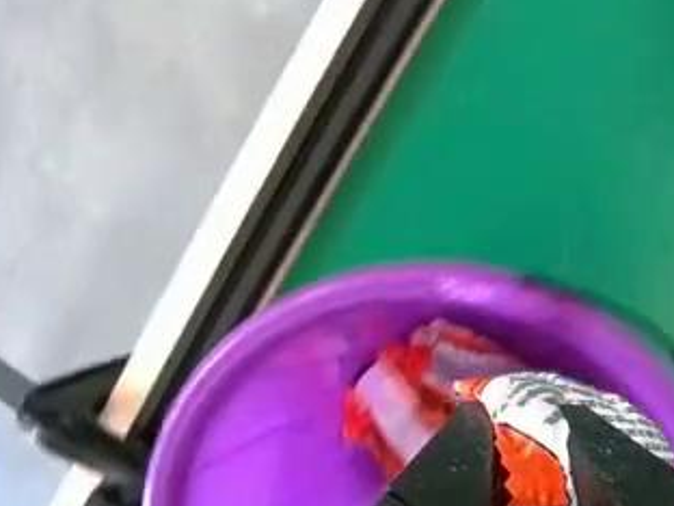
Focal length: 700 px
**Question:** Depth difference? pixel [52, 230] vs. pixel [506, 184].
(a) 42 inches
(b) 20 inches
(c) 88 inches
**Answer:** a

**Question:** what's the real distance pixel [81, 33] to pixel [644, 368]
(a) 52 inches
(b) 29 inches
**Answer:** a

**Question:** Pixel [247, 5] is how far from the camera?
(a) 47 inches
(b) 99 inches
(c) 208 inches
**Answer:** a

